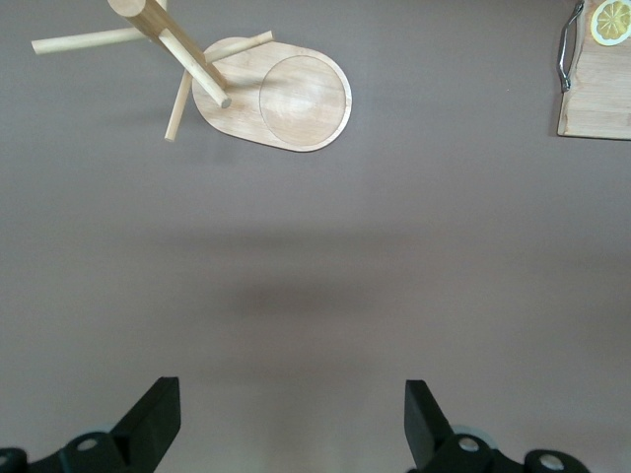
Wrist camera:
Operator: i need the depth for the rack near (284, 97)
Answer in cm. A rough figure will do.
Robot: About 53 cm
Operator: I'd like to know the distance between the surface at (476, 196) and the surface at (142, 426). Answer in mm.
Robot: About 560 mm
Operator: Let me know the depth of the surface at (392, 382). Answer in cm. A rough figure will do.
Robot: About 64 cm
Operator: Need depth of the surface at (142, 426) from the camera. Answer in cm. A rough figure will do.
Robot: About 12 cm
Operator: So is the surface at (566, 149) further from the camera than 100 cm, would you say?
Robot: No
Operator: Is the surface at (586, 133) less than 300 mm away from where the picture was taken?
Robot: No
